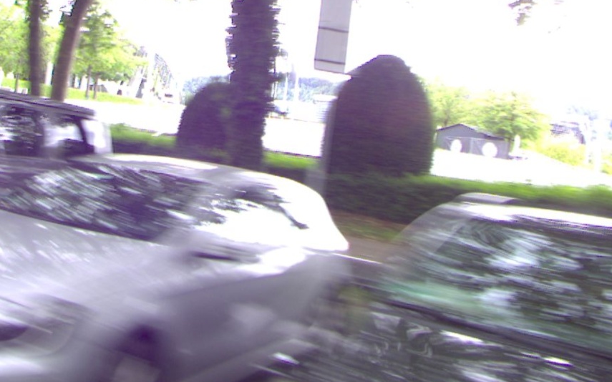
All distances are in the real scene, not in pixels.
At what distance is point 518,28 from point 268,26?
6.96 metres

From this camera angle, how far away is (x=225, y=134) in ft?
58.3

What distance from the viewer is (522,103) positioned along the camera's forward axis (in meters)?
68.1

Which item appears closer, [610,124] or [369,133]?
[369,133]

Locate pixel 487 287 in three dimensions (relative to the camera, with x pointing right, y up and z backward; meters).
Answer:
(0.98, -0.51, -4.22)

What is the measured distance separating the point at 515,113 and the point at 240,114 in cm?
5315

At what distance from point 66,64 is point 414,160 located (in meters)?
8.93

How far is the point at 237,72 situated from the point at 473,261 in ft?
34.9

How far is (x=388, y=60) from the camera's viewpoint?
1658 cm

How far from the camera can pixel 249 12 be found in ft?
49.3

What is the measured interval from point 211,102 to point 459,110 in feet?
192

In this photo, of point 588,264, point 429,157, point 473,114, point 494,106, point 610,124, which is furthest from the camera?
point 473,114

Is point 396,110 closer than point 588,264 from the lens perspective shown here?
No

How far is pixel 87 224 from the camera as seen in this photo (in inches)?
152

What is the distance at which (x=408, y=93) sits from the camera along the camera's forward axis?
16147mm

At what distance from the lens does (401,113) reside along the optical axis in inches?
629

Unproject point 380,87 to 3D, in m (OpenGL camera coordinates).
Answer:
(1.60, 2.21, -16.07)

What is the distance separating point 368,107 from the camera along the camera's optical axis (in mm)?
16008

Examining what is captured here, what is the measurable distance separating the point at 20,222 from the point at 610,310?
312cm

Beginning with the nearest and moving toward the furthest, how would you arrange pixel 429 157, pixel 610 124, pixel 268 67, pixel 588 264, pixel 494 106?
pixel 588 264 → pixel 268 67 → pixel 429 157 → pixel 610 124 → pixel 494 106

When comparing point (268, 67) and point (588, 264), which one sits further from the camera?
point (268, 67)

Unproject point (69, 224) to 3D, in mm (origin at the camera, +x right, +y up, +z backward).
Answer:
(-1332, -194, -3866)

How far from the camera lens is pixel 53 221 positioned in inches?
152
